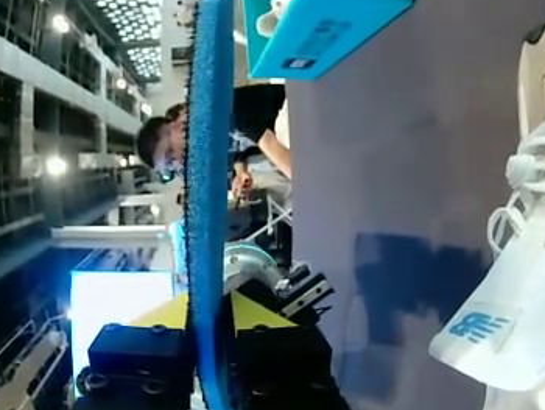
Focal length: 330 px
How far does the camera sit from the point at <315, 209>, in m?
0.732 m
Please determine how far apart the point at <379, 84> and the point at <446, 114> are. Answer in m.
0.146 m
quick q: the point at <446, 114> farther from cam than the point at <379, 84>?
No
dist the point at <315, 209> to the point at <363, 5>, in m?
0.474 m
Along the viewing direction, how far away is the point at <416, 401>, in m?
0.345 m
